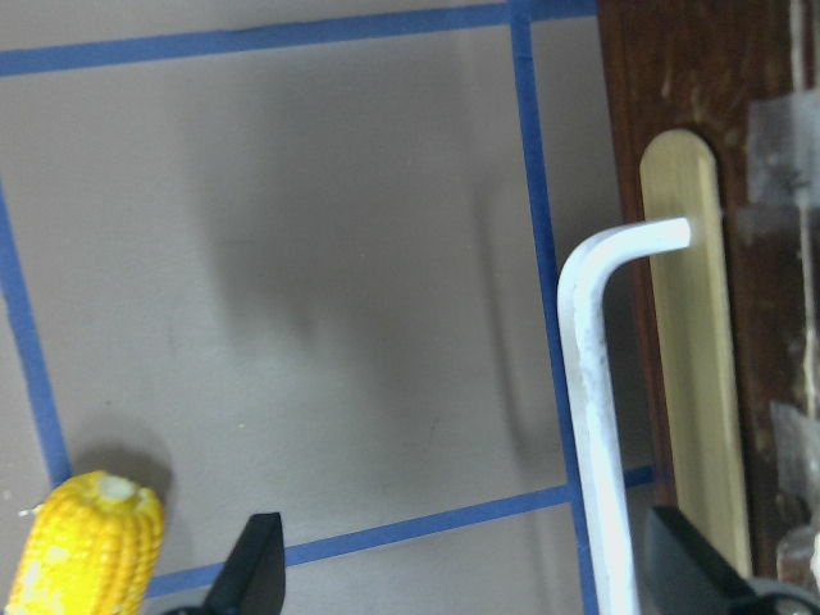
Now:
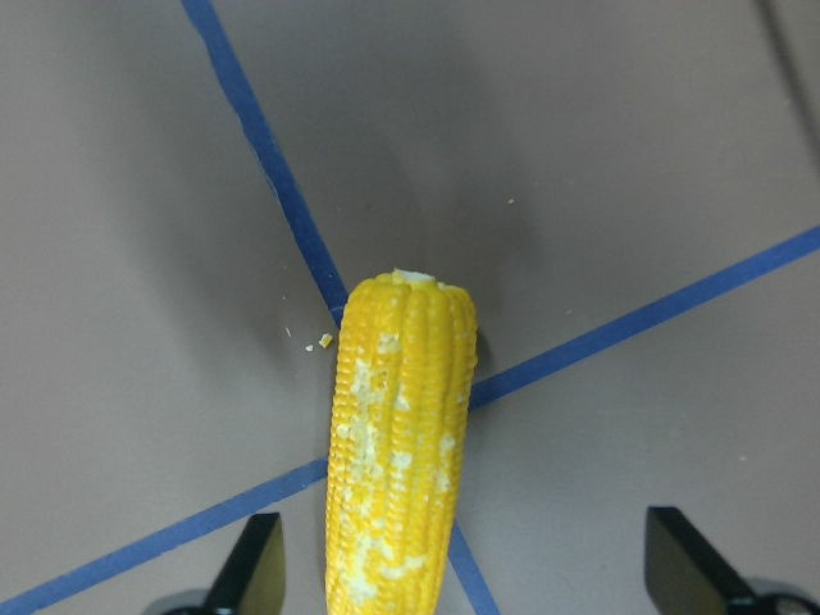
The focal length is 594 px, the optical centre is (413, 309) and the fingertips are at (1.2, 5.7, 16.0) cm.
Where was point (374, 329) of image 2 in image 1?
[51, 539]
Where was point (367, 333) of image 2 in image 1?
[46, 539]
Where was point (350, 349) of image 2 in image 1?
[32, 545]
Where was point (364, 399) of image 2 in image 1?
[28, 593]
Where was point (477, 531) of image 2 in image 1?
out of view
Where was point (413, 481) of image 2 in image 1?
out of view
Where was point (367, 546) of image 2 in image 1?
out of view
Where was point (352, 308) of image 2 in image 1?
[47, 507]
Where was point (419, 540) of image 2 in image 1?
out of view
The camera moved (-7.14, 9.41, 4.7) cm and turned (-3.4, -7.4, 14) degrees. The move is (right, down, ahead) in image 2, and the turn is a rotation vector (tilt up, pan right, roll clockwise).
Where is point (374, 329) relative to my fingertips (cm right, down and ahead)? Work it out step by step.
Same point in image 1: (51, 539)
Lens distortion: small
Without the rotation = (51, 539) rotated by (3.4, 7.4, -14) degrees = (210, 552)
Shift in y = 552 − 329 = 223 px
Pixels from centre = 552 − 309 = 243 px
Depth = (focal length × move down − pixels from centre × move ahead) / shift = (594 × 9.41 − 243 × 4.7) / 223 = (5589.54 − 1142.1) / 223 = 4447.44 / 223 = 19.9 cm
Right of the camera = (x − centre x) × depth / focal length = (374 − 413) × 19.9 / 594 = -1.3 cm
Down from the camera = (y − centre y) × depth / focal length = (329 − 309) × 19.9 / 594 = 0.7 cm
Offset = (right, down, depth) − fingertips = (-1.3, 0.7, 19.9) − (1.2, 5.7, 16.0) = (-2.5, -5.0, 3.9) cm
Between the fingers? no
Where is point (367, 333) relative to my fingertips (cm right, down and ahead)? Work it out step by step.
Same point in image 1: (46, 539)
Lens distortion: small
Without the rotation = (46, 539) rotated by (3.4, 7.4, -14) degrees = (206, 553)
Shift in y = 553 − 333 = 220 px
Pixels from centre = 553 − 309 = 244 px
Depth = (focal length × move down − pixels from centre × move ahead) / shift = (594 × 9.41 − 244 × 4.7) / 220 = (5589.54 − 1146.8) / 220 = 4442.74 / 220 = 20.2 cm
Right of the camera = (x − centre x) × depth / focal length = (367 − 413) × 20.2 / 594 = -1.6 cm
Down from the camera = (y − centre y) × depth / focal length = (333 − 309) × 20.2 / 594 = 0.8 cm
Offset = (right, down, depth) − fingertips = (-1.6, 0.8, 20.2) − (1.2, 5.7, 16.0) = (-2.8, -4.9, 4.2) cm
Between the fingers? no
